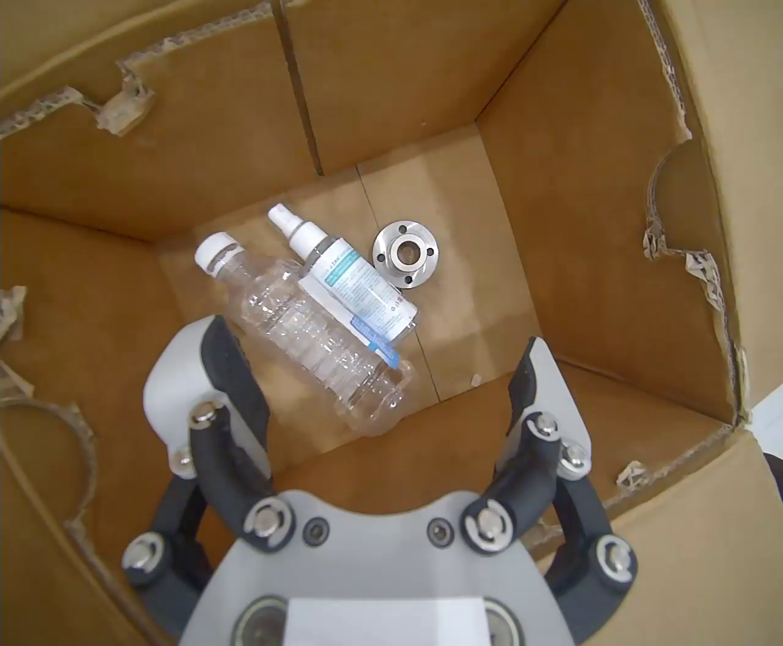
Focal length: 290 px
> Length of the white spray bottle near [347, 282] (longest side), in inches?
Looks like 5.6 inches.
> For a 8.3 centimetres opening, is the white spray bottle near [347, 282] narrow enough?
Yes
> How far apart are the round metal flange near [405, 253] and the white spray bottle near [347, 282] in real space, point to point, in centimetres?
Looks like 6.4 centimetres.
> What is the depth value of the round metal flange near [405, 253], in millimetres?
249 millimetres, roughly.
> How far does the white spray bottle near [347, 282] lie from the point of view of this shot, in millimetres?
The white spray bottle near [347, 282] sits about 215 millimetres away.
